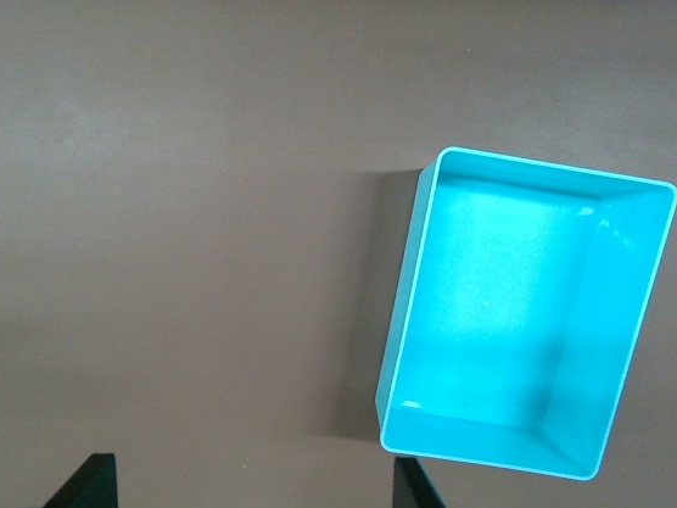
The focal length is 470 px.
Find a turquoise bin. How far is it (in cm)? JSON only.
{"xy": [402, 305], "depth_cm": 50.4}
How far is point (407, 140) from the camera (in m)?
0.549
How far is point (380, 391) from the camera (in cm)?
56.3
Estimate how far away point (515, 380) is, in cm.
59.1
